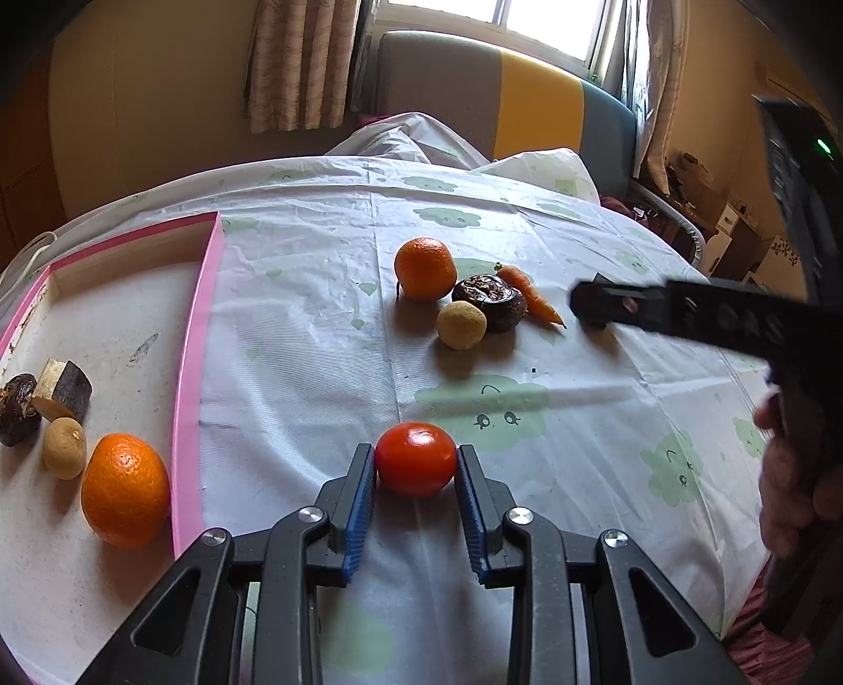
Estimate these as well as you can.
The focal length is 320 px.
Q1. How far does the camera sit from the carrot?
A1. Roughly 7.8 in.

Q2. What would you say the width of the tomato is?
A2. 1.1 in or so.

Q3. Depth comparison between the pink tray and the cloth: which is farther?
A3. the cloth

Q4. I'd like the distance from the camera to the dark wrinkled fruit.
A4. 6.7 in, roughly.

